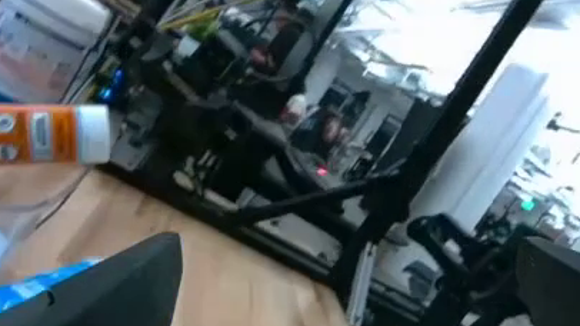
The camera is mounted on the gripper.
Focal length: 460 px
Which one is deeper in the image, the surface at (39, 260) or the surface at (83, 208)? Answer: The surface at (83, 208).
Give me the range from the camera to the surface at (162, 300). Answer: Roughly 9.5 cm.
What's the z-distance of the surface at (79, 293) from the camera? Answer: Roughly 7.4 cm.
What's the z-distance of the surface at (22, 26) from the camera? Answer: Roughly 53.4 cm.
Does the surface at (103, 147) lie beyond 30 cm of the camera? Write 1 for yes and 0 for no. Answer: 1
How far apart are the surface at (105, 288) and the surface at (162, 300) in real space, point to point? Answer: Roughly 2.0 cm.
What distance is the surface at (105, 288) from the camera at? Answer: Roughly 7.7 cm.
